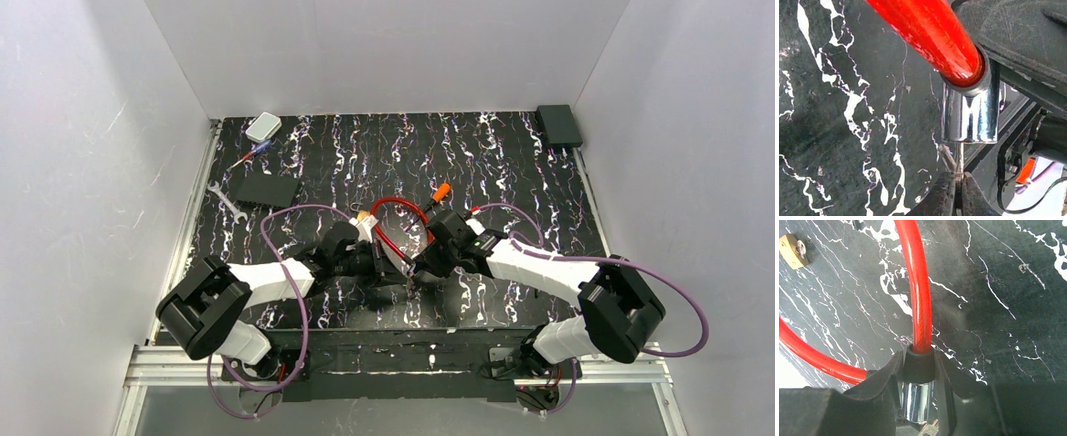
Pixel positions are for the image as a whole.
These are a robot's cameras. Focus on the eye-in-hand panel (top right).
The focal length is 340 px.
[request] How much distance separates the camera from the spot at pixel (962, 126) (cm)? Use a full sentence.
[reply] The spot at pixel (962, 126) appears at a camera distance of 13.2 centimetres.
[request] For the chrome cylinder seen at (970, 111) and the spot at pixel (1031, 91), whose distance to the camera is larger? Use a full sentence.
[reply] In terms of distance to the camera, between the chrome cylinder seen at (970, 111) and the spot at pixel (1031, 91) the larger belongs to the spot at pixel (1031, 91).
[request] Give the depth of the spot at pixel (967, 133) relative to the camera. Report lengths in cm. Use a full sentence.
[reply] The estimated depth of the spot at pixel (967, 133) from the camera is 13.2 centimetres.
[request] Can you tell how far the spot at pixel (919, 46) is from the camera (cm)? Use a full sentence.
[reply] Seen from the camera, the spot at pixel (919, 46) lies at a depth of 7.9 centimetres.
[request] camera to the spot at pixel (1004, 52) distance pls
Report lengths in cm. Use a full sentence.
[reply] Seen from the camera, the spot at pixel (1004, 52) lies at a depth of 12.9 centimetres.
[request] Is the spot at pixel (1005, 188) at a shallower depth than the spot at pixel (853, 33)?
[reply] No.
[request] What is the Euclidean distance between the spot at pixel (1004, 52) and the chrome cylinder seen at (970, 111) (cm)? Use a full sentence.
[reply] The distance from the spot at pixel (1004, 52) to the chrome cylinder seen at (970, 111) is 2.6 centimetres.
